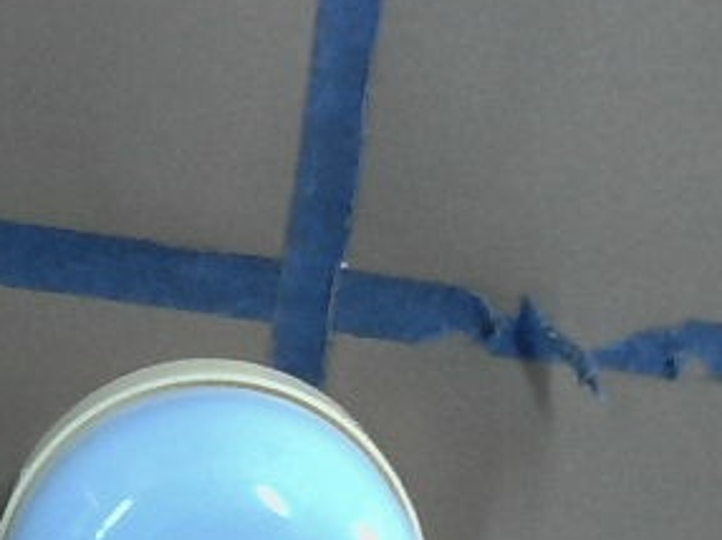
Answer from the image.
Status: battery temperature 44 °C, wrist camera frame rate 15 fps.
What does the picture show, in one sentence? It shows crossed strips of blue tape on a grey surface, with a glossy light blue round object with a pale rim in the lower left.
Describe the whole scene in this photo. Two strips of blue tape cross on a plain grey-brown surface, and the horizontal one is crumpled and torn toward the right. At the bottom left is a round, shiny, light blue object with a pale rim, covering the lower end of the vertical strip.
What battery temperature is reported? 44 °C
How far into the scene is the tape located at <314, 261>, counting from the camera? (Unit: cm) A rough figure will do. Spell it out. eighteen centimetres
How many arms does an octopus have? An octopus has eight arms.
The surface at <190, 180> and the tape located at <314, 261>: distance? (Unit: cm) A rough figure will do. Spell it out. two centimetres
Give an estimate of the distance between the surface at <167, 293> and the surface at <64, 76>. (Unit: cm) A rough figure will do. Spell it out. four centimetres
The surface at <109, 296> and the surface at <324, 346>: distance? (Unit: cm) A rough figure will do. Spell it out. three centimetres
